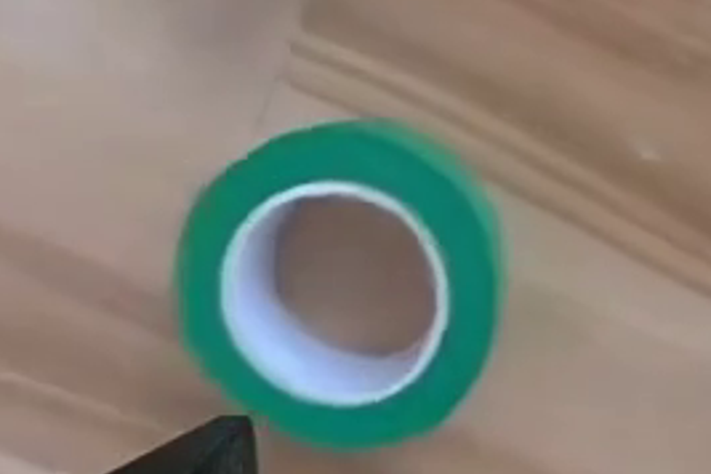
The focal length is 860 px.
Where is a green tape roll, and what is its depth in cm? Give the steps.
Location: (350, 400)
Edges: (174, 283), (499, 283)
Size in pixels = 499 - 174 = 325 px
Physical size ≈ 6.1 cm
Distance = focal length · physical size / size in pixels = 860 · 6.1 / 325 = 16.1 cm
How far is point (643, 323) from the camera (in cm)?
18.5
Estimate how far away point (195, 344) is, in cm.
16.5
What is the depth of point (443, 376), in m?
0.16
